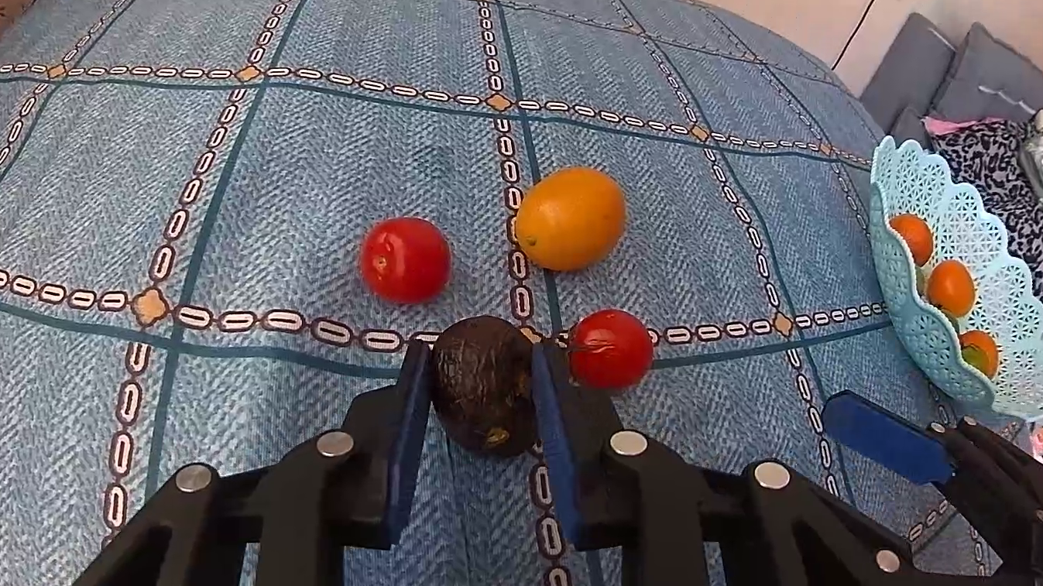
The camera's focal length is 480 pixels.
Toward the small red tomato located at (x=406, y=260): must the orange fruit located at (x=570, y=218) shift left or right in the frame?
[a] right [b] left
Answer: [b]
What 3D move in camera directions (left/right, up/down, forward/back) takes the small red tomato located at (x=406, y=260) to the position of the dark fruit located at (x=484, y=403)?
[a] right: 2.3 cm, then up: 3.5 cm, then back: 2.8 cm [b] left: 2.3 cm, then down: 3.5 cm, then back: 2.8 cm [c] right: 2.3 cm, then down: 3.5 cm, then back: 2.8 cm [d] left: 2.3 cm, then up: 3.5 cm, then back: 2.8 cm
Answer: [c]
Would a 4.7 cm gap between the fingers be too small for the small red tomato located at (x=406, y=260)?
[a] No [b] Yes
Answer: [a]
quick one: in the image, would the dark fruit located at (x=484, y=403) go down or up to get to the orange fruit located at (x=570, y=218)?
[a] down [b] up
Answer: [b]
